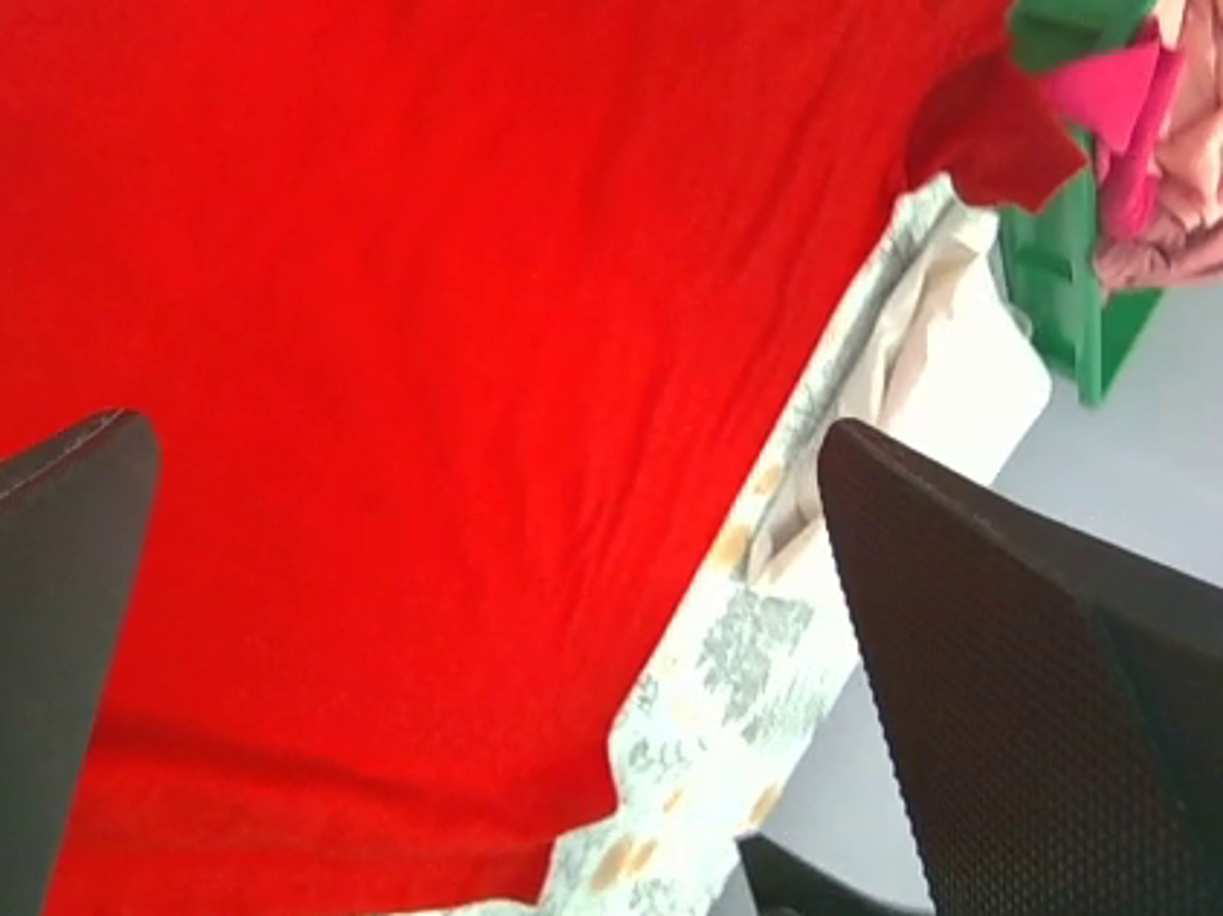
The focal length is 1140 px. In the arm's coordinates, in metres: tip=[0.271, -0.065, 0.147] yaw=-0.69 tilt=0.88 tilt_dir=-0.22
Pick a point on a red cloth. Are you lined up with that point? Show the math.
Red cloth: at (383, 62)
Spot straight below the gripper: (9, 164)
Offset right in the image ≈ 0.097 m
Offset up in the image ≈ -0.001 m
Image right, in the arm's axes = (cos(yaw), sin(yaw)) = (cos(-0.69), sin(-0.69)) = (0.771, -0.637)
Image up, in the arm's axes = (-sin(yaw), cos(yaw)) = (0.637, 0.771)
Move = offset right * image right + offset up * image up = 0.097 * (0.771, -0.637) + (-0.001) * (0.637, 0.771) = (0.074, -0.063) m
Target = tip + move = (0.271, -0.065) + (0.074, -0.063) = (0.345, -0.128) m
Length of the move = sqrt(0.074^2 + (-0.063)^2) = 0.097 m
Lined up (within 0.02 m)? 0.097 >= 0.02, so no
